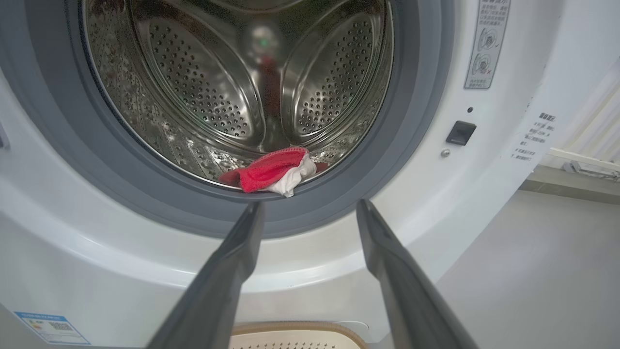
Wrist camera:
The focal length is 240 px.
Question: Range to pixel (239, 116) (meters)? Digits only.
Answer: 0.532

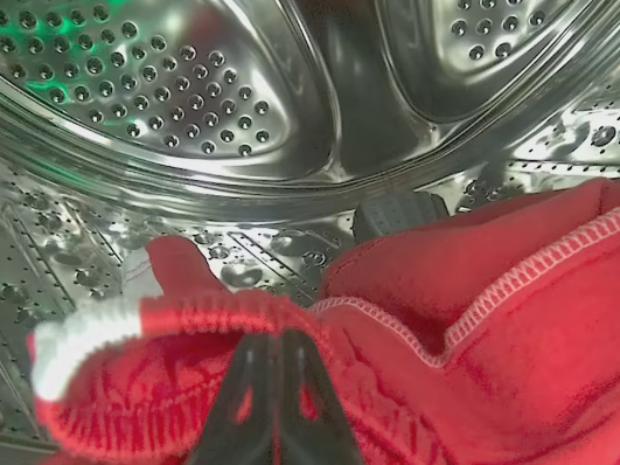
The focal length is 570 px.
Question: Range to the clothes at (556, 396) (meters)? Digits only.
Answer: 0.121

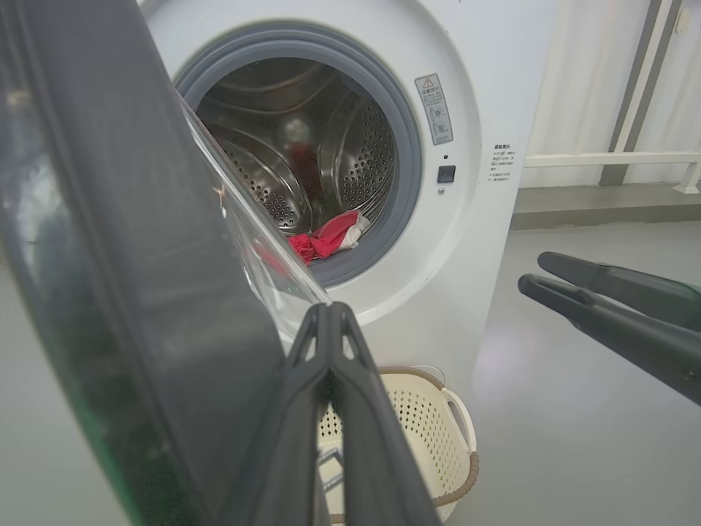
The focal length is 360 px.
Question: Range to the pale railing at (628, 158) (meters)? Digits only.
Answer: 1.473

